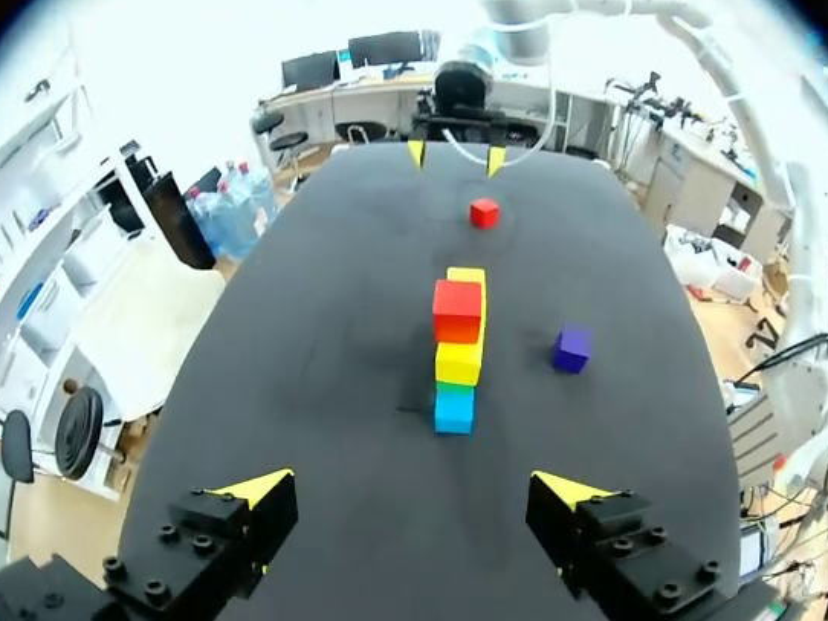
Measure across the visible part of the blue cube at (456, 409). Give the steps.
Real size ≈ 3.0 cm
Endpoints: (434, 409), (472, 409)
Size in the image = 472 - 434 = 38 px
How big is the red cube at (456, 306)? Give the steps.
Real size ≈ 3.9 cm
Endpoints: (456, 282), (456, 341)
Size in the image = 341 - 282 = 59 px
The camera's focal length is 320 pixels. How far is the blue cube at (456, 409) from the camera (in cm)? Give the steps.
Distance from the camera = focal length · real size / size in the image = 320 · 3.0 / 38 = 25.3 cm
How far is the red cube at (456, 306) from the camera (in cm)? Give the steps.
Distance from the camera = focal length · real size / size in the image = 320 · 3.9 / 59 = 21.2 cm
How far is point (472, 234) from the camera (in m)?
0.426
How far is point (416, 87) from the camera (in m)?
1.718
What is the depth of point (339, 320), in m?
0.354
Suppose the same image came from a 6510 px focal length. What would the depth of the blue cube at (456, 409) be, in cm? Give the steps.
Distance from the camera = focal length · real size / size in the image = 6510 · 3.0 / 38 = 513.9 cm
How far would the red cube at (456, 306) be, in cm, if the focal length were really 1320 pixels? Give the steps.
Distance from the camera = focal length · real size / size in the image = 1320 · 3.9 / 59 = 87.3 cm
